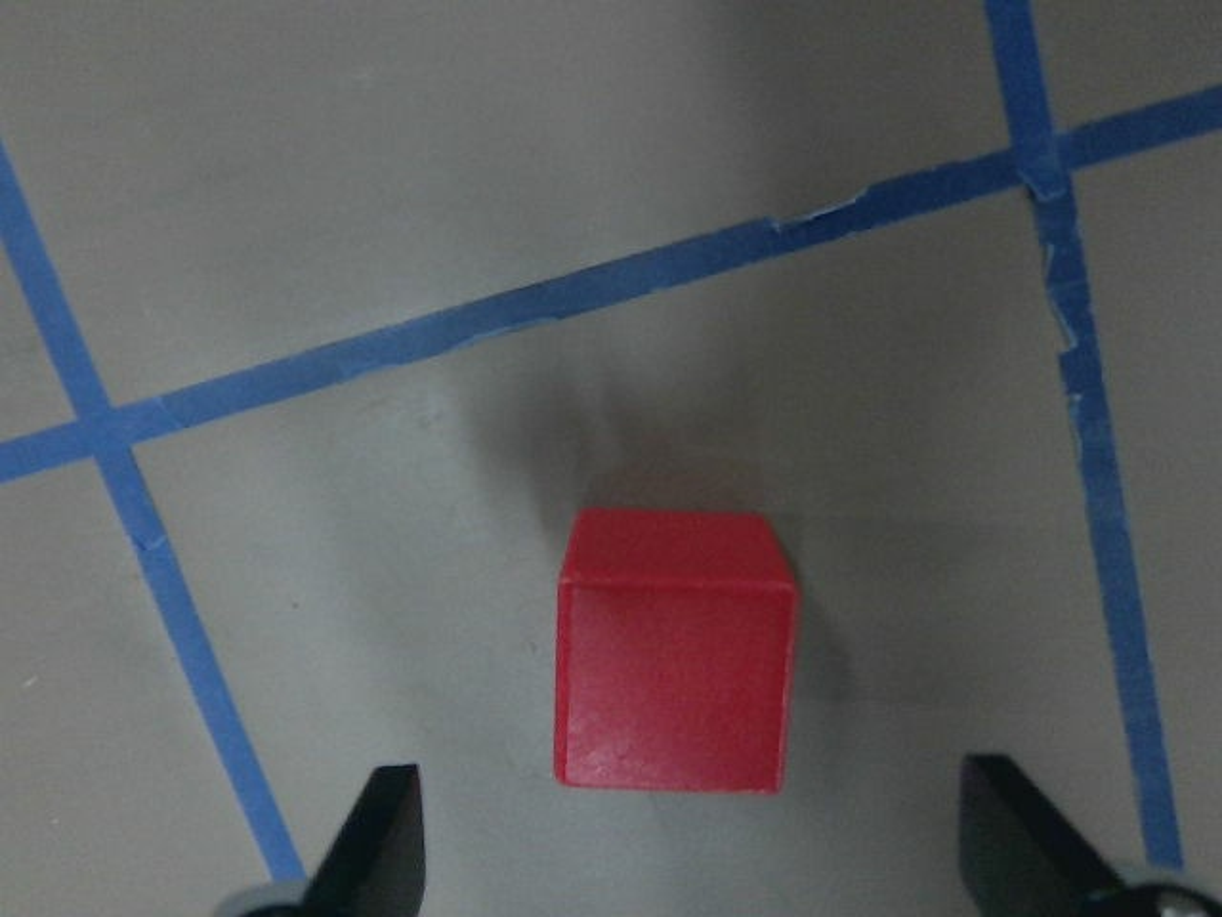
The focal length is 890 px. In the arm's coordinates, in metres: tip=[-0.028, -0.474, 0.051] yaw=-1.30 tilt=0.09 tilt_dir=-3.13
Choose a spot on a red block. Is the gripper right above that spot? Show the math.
Red block: at (674, 650)
Spot straight below the gripper: (679, 710)
Error right in the picture ≈ 0.000 m
Error up in the picture ≈ 0.014 m
Picture right, in the arm's axes = (cos(yaw), sin(yaw)) = (cos(-1.30), sin(-1.30)) = (0.267, -0.964)
Picture up, in the arm's axes = (-sin(yaw), cos(yaw)) = (0.964, 0.267)
Move = error right · picture right + error up · picture up = 0.000 · (0.267, -0.964) + 0.014 · (0.964, 0.267) = (0.013, 0.004) m
Goal = tip + move = (-0.028, -0.474) + (0.013, 0.004) = (-0.015, -0.470) m
Distance to move = √(0.013² + 0.004²) = 0.014 m
Lined up (within 0.02 m)? 0.014 < 0.02, so yes
